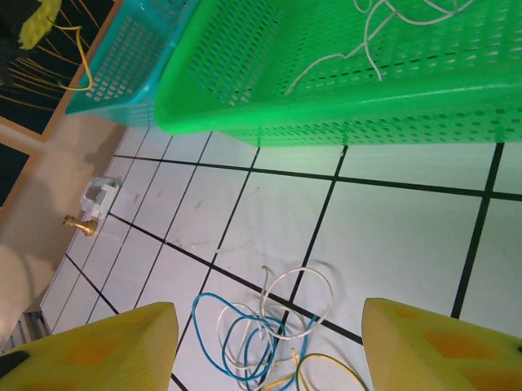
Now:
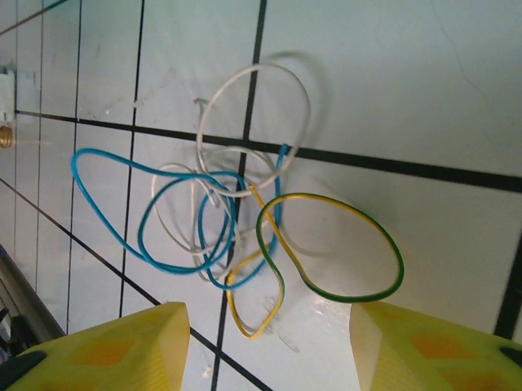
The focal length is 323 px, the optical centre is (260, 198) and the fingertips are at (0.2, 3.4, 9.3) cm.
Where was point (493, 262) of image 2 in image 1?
out of view
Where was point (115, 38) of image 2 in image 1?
[214, 204]
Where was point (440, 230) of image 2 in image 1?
out of view
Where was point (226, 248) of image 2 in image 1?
[265, 370]
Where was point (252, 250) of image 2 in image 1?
[280, 376]
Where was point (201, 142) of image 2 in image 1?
[265, 299]
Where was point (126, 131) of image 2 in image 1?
[205, 265]
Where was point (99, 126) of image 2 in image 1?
[182, 253]
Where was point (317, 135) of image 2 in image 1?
[334, 314]
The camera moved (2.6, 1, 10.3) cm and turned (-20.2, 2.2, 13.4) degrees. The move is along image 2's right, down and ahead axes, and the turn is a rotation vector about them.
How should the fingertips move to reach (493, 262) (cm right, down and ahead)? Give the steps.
Same point in image 1: out of view, so can't triangulate
Estimated depth ≈ 8.2 cm
Right of the camera = (x − centre x) × depth ÷ focal length = (493 − 260) × 8.2 ÷ 323 = 5.9 cm
Down from the camera = (y − centre y) × depth ÷ focal length = (262 − 198) × 8.2 ÷ 323 = 1.6 cm
From the fingertips = (right, down, depth) − fingertips = (5.9, 1.6, 8.2) − (0.2, 3.4, 9.3) = (5.7, -1.8, -1.1) cm
Between the fingers? no
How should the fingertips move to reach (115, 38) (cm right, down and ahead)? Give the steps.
Same point in image 1: (214, 204)
Lens distortion: small
Without the rotation = (214, 204) rotated by (20.2, -2.2, -13.4) degrees = (187, 100)
Shift in x = 187 − 115 = 72 px
Pixels from centre = 187 − 260 = -73 px
Depth = (focal length × move right − pixels from centre × move ahead) ÷ shift = (323 × 2.6 − (-73) × 10.3) ÷ 72 = (839.8 − (-751.9)) ÷ 72 = 1591.7 ÷ 72 = 22.1 cm
Right of the camera ≈ -10.1 cm
Down from the camera ≈ -11.1 cm
From the fingertips = (right, down, depth) − fingertips = (-10.1, -11.1, 22.1) − (0.2, 3.4, 9.3) = (-10.3, -14.5, 12.8) cm
Between the fingers? no
